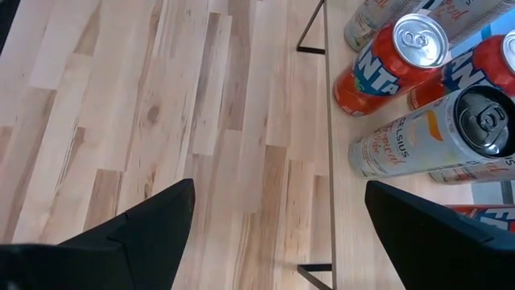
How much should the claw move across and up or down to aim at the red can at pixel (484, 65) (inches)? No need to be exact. right by 8 in and up by 2 in
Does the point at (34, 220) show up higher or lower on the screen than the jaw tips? lower
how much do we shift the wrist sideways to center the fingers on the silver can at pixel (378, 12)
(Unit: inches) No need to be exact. right by 5 in
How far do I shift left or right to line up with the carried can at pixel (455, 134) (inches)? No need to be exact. right by 5 in
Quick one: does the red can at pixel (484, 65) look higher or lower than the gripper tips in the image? higher
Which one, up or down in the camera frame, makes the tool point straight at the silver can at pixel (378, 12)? up
